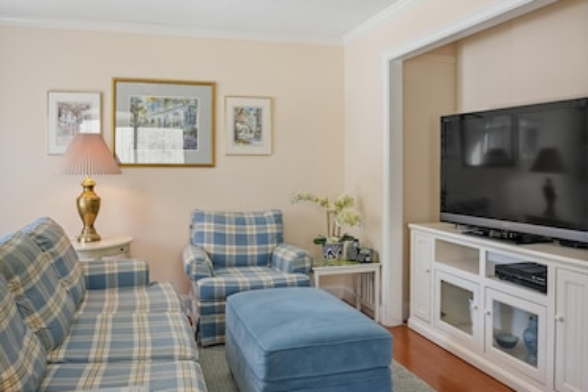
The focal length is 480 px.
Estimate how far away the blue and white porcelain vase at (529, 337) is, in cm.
269.5
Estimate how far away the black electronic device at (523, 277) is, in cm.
270.5
